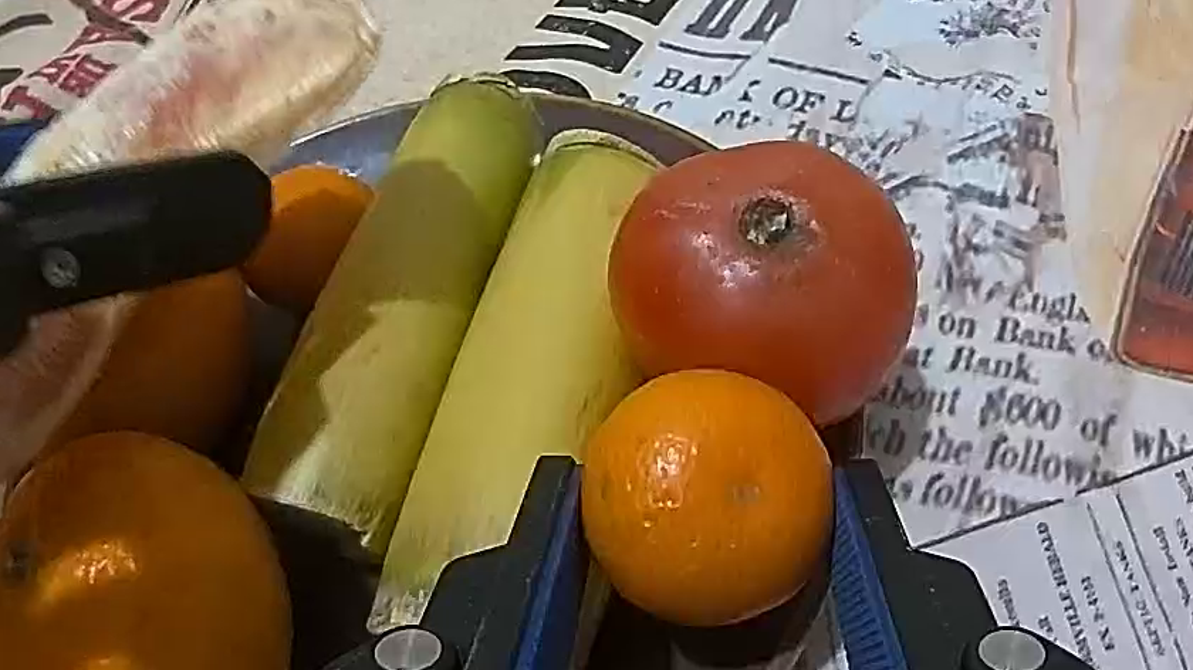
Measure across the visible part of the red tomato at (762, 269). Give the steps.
Actual span ≈ 4.8 cm
Edges: (619, 227), (913, 314)
Span in pixels = √((913 − 619)² + (314 − 227)²) = 307 px
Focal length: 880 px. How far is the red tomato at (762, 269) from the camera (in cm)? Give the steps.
Distance from the camera = focal length × actual span ÷ span in pixels = 880 × 4.8 ÷ 307 = 13.8 cm
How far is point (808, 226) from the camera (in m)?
0.127
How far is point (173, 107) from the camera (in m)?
0.125
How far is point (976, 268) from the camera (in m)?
0.190
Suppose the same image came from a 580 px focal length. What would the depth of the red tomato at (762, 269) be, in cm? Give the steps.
Distance from the camera = focal length × actual span ÷ span in pixels = 580 × 4.8 ÷ 307 = 9.1 cm
